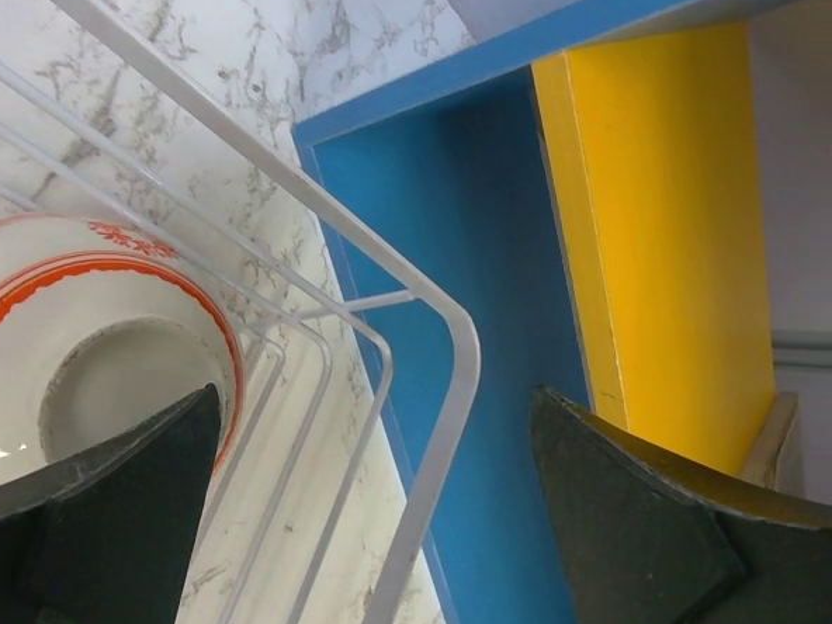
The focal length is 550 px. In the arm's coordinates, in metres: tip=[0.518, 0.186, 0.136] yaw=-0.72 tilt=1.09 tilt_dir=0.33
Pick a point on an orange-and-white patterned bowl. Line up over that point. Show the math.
Orange-and-white patterned bowl: pixel (75, 325)
Where the gripper would land: (186, 379)
Gap right in the image ~ -0.063 m
Gap up in the image ~ 0.022 m
Image right, in the arm's axes = (cos(yaw), sin(yaw)) = (cos(-0.72), sin(-0.72)) = (0.752, -0.659)
Image up, in the arm's axes = (-sin(yaw), cos(yaw)) = (0.659, 0.752)
Move = gap right * image right + gap up * image up = -0.063 * (0.752, -0.659) + 0.022 * (0.659, 0.752) = (-0.033, 0.058) m
Goal = tip + move = (0.518, 0.186) + (-0.033, 0.058) = (0.485, 0.244) m
Distance to move = sqrt((-0.033)**2 + 0.058**2) = 0.067 m
Lined up before the move (within 0.02 m)? 0.067 >= 0.02, so no
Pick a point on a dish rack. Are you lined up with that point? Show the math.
Dish rack: pixel (267, 323)
Where the gripper would land: (186, 379)
Gap right in the image ~ 0.039 m
Gap up in the image ~ 0.024 m
Image right, in the arm's axes = (cos(yaw), sin(yaw)) = (cos(-0.72), sin(-0.72)) = (0.752, -0.659)
Image up, in the arm's axes = (-sin(yaw), cos(yaw)) = (0.659, 0.752)
Move = gap right * image right + gap up * image up = 0.039 * (0.752, -0.659) + 0.024 * (0.659, 0.752) = (0.045, -0.008) m
Goal = tip + move = (0.518, 0.186) + (0.045, -0.008) = (0.563, 0.178) m
Distance to move = sqrt(0.045**2 + (-0.008)**2) = 0.046 m
Lined up (within 0.02 m)? 0.046 >= 0.02, so no
